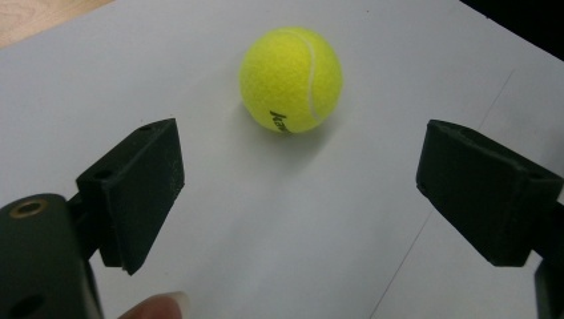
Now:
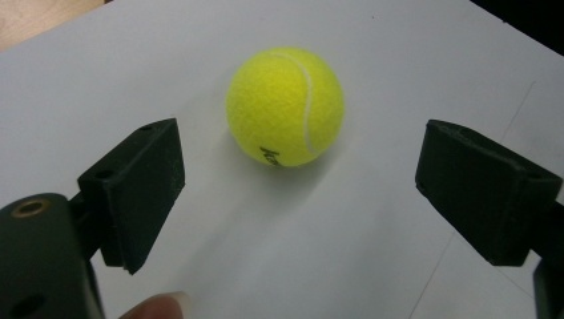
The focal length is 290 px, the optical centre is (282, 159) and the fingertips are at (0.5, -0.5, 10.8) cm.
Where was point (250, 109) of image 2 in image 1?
[262, 77]
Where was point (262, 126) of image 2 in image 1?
[272, 92]
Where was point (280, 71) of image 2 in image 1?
[287, 44]
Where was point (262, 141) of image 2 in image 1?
[272, 105]
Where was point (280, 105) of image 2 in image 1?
[288, 72]
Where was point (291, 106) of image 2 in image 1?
[298, 74]
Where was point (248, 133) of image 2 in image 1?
[259, 99]
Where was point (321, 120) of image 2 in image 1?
[322, 87]
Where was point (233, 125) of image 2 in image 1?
[246, 93]
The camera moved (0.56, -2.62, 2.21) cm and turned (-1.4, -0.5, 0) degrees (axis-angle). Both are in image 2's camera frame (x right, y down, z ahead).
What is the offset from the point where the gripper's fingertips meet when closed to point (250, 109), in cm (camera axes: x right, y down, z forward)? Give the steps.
Match in image 1: (262, 77)
Lens distortion: small
With the camera's turn undone = (262, 77) rotated by (1.4, 0.5, 0) degrees = (264, 69)
Parallax in y = 69 − 109 = -40 px
Pixels from centre = 69 − 159 = -90 px
Depth = (focal length × move down − pixels from centre × move ahead) ÷ parallax = (290 × (-2.62) − (-90) × 2.21) ÷ (-40) = (-759.8 − (-198.9)) ÷ (-40) = -560.9 ÷ (-40) = 14.0 cm
Right of the camera = (x − centre x) × depth ÷ focal length = (250 − 282) × 14.0 ÷ 290 = -1.5 cm
Down from the camera = (y − centre y) × depth ÷ focal length = (109 − 159) × 14.0 ÷ 290 = -2.4 cm
From the fingertips = (right, down, depth) − fingertips = (-1.5, -2.4, 14.0) − (0.5, -0.5, 10.8) = (-2.0, -1.9, 3.2) cm
Between the fingers? no
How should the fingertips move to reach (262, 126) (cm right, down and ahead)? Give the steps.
Match in image 1: (272, 92)
Lens distortion: small
With the camera's turn undone = (272, 92) rotated by (1.4, 0.5, 0) degrees = (274, 85)
Parallax in y = 85 − 126 = -41 px
Pixels from centre = 85 − 159 = -74 px
Depth = (focal length × move down − pixels from centre × move ahead) ÷ parallax = (290 × (-2.62) − (-74) × 2.21) ÷ (-41) = (-759.8 − (-163.54)) ÷ (-41) = -596.26 ÷ (-41) = 14.5 cm
Right of the camera = (x − centre x) × depth ÷ focal length = (262 − 282) × 14.5 ÷ 290 = -1.0 cm
Down from the camera = (y − centre y) × depth ÷ focal length = (126 − 159) × 14.5 ÷ 290 = -1.6 cm
From the fingertips = (right, down, depth) − fingertips = (-1.0, -1.6, 14.5) − (0.5, -0.5, 10.8) = (-1.5, -1.1, 3.7) cm
Between the fingers? no
